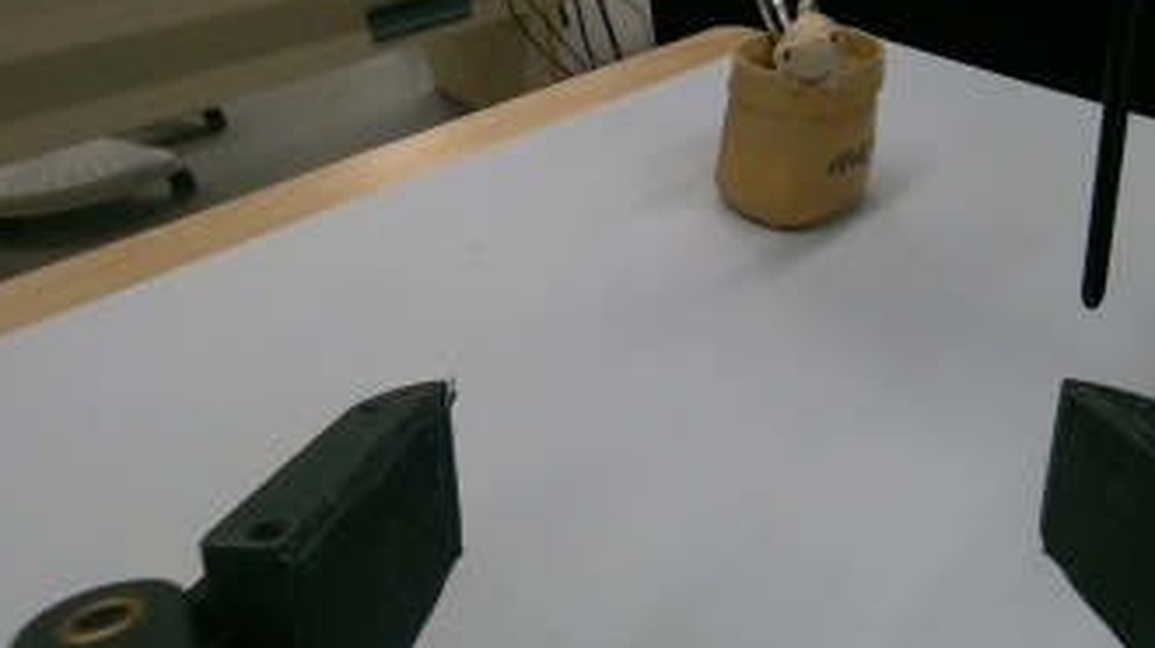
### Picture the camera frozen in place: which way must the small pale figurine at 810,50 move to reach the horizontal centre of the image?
left

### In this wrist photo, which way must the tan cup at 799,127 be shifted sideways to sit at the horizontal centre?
left

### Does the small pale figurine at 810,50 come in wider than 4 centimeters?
no

